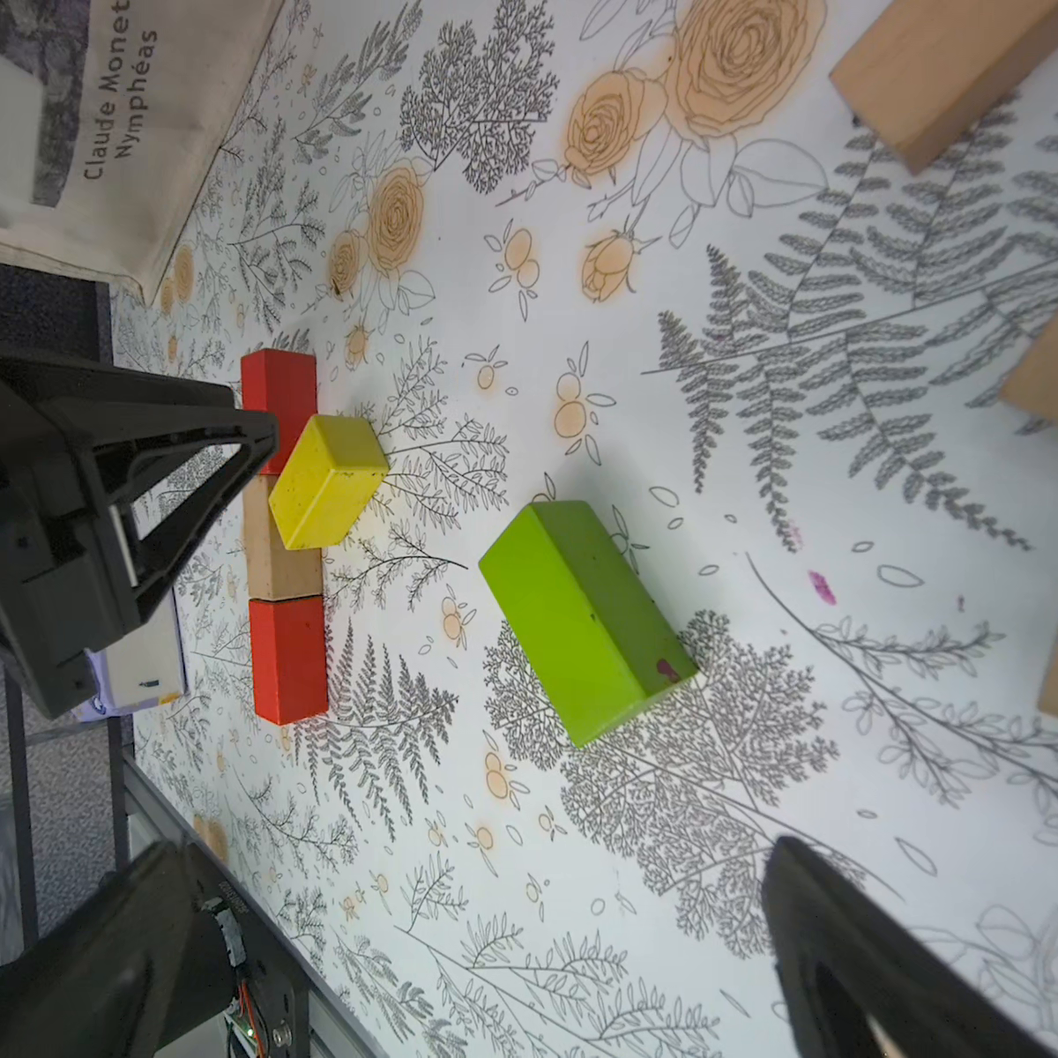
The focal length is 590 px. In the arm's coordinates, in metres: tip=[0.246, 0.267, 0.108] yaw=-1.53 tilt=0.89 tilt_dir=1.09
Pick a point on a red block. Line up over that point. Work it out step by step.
Red block: pixel (291, 666)
Going straight down, the gripper lands at: (736, 714)
Gap right in the image: about -0.219 m
Gap up in the image: about -0.029 m (as if seen from straight overhead; perspective puts the point's pixel above the landing spot)
Image right, in the arm's axes = (cos(yaw), sin(yaw)) = (cos(-1.53), sin(-1.53)) = (0.041, -0.999)
Image up, in the arm's axes = (-sin(yaw), cos(yaw)) = (0.999, 0.041)
Move = gap right * image right + gap up * image up = -0.219 * (0.041, -0.999) + (-0.029) * (0.999, 0.041) = (-0.038, 0.218) m
Target = tip + move = (0.246, 0.267) + (-0.038, 0.218) = (0.208, 0.485) m
Length of the move = sqrt((-0.038)^2 + 0.218^2) = 0.221 m
Lined up to begin with (within 0.02 m)? 0.221 >= 0.02, so no
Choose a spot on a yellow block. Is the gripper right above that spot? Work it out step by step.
Yellow block: pixel (338, 465)
Going straight down, the gripper lands at: (736, 714)
Gap right in the image: about -0.157 m
Gap up in the image: about 0.066 m
Image right, in the arm's axes = (cos(yaw), sin(yaw)) = (cos(-1.53), sin(-1.53)) = (0.041, -0.999)
Image up, in the arm's axes = (-sin(yaw), cos(yaw)) = (0.999, 0.041)
Move = gap right * image right + gap up * image up = -0.157 * (0.041, -0.999) + 0.066 * (0.999, 0.041) = (0.059, 0.160) m
Target = tip + move = (0.246, 0.267) + (0.059, 0.160) = (0.305, 0.427) m
Length of the move = sqrt(0.059^2 + 0.160^2) = 0.171 m
Lined up (within 0.02 m)? 0.171 >= 0.02, so no
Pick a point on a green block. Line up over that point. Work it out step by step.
Green block: pixel (596, 637)
Going straight down, the gripper lands at: (736, 714)
Gap right in the image: about -0.025 m
Gap up in the image: about 0.020 m
Image right, in the arm's axes = (cos(yaw), sin(yaw)) = (cos(-1.53), sin(-1.53)) = (0.041, -0.999)
Image up, in the arm's axes = (-sin(yaw), cos(yaw)) = (0.999, 0.041)
Move = gap right * image right + gap up * image up = -0.025 * (0.041, -0.999) + 0.020 * (0.999, 0.041) = (0.019, 0.026) m
Target = tip + move = (0.246, 0.267) + (0.019, 0.026) = (0.265, 0.293) m
Length of the move = sqrt(0.019^2 + 0.026^2) = 0.032 m
Lined up to begin with (within 0.02 m)? 0.032 >= 0.02, so no
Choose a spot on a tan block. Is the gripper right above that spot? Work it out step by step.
Tan block: pixel (285, 575)
Going straight down, the gripper lands at: (736, 714)
Gap right in the image: about -0.221 m
Gap up in the image: about 0.016 m
Image right, in the arm's axes = (cos(yaw), sin(yaw)) = (cos(-1.53), sin(-1.53)) = (0.041, -0.999)
Image up, in the arm's axes = (-sin(yaw), cos(yaw)) = (0.999, 0.041)
Move = gap right * image right + gap up * image up = -0.221 * (0.041, -0.999) + 0.016 * (0.999, 0.041) = (0.007, 0.221) m
Target = tip + move = (0.246, 0.267) + (0.007, 0.221) = (0.253, 0.488) m
Length of the move = sqrt(0.007^2 + 0.221^2) = 0.221 m
Lined up (within 0.02 m)? 0.221 >= 0.02, so no
